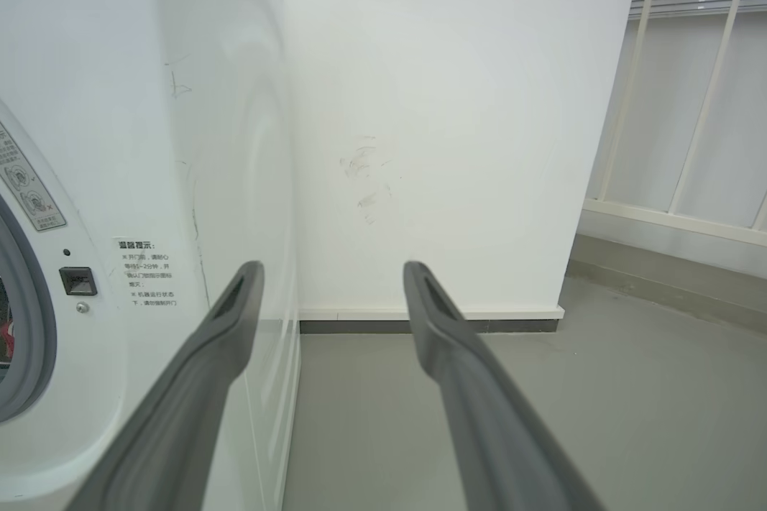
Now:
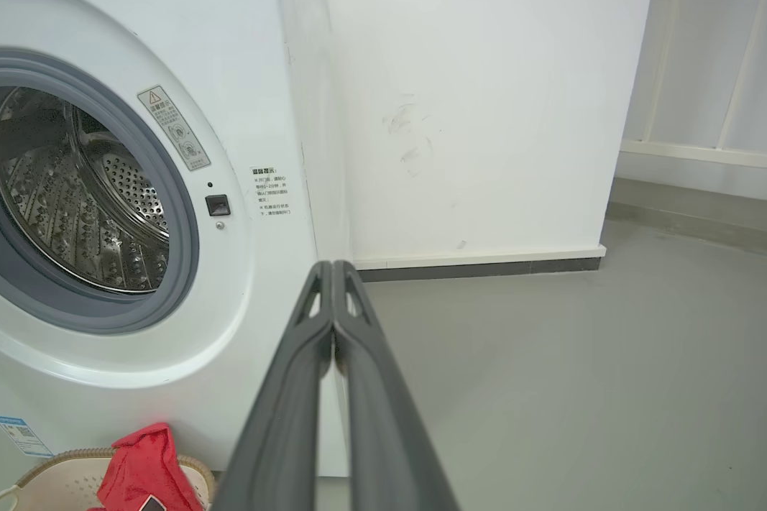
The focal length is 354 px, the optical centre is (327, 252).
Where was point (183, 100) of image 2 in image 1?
[22, 133]
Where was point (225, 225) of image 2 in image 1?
[89, 308]
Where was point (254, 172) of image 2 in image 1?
[121, 245]
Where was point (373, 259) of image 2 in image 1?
[322, 310]
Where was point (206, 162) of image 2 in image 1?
[60, 221]
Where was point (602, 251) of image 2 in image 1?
[560, 313]
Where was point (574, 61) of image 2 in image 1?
[541, 119]
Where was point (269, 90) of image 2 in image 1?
[140, 132]
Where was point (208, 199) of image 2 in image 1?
[63, 272]
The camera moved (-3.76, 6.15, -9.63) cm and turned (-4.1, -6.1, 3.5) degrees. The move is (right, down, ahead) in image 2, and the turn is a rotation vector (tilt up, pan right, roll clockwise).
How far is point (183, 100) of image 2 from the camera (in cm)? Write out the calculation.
Same point in image 1: (22, 133)
Lens distortion: too large to triangulate
Depth by eye ≈ 32.2 cm
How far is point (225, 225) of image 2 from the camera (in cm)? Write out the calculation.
Same point in image 1: (89, 308)
Lens distortion: small
Without the rotation = (89, 308) rotated by (4.1, 6.1, -3.5) degrees = (145, 292)
Parallax in x = 145 − 225 = -80 px
Pixels from centre = 145 − 327 = -182 px
Depth = (focal length × move right − pixels from centre × move ahead) ÷ parallax = (354 × (-3.76) − (-182) × (-9.63)) ÷ (-80) = (-1331.04 − 1752.66) ÷ (-80) = -3083.7 ÷ (-80) = 38.5 cm
